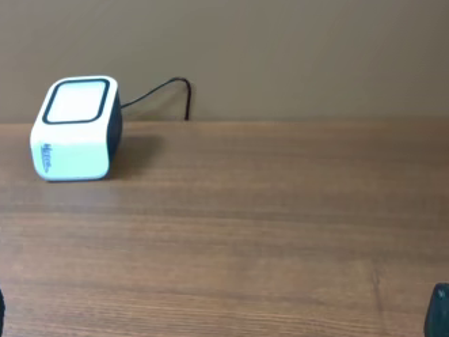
Query: Tell me how far into the scene the white barcode scanner sits, measured from the camera. I need it in cm.
Result: 49.4
